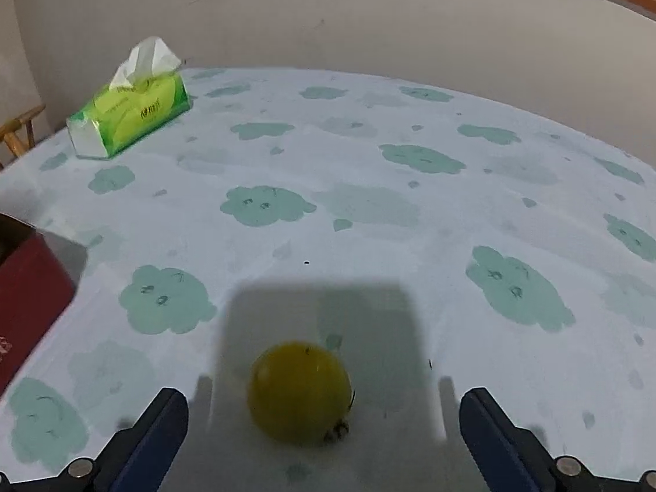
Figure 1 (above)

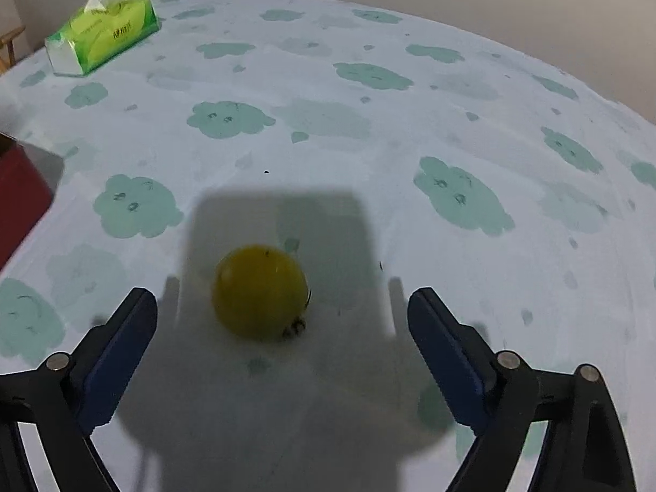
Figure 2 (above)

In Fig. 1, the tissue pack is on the left.
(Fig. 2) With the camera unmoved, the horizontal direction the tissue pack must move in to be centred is right.
